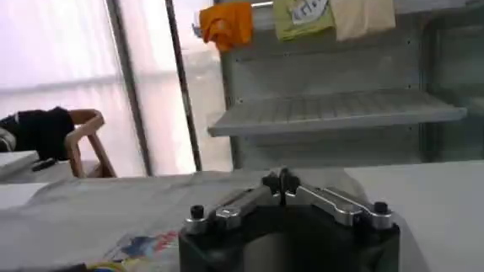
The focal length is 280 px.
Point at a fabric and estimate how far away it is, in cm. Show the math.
Location: (363, 3)
Edges: (333, 16), (393, 5)
Size in the image = √((393 - 333)² + (16 - 5)²) = 61 px
True size ≈ 18.7 cm
Distance from the camera = focal length × true size / size in the image = 280 × 18.7 / 61 = 85.8 cm
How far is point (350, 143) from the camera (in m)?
1.348
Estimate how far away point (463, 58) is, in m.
0.956
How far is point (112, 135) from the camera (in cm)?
184.9
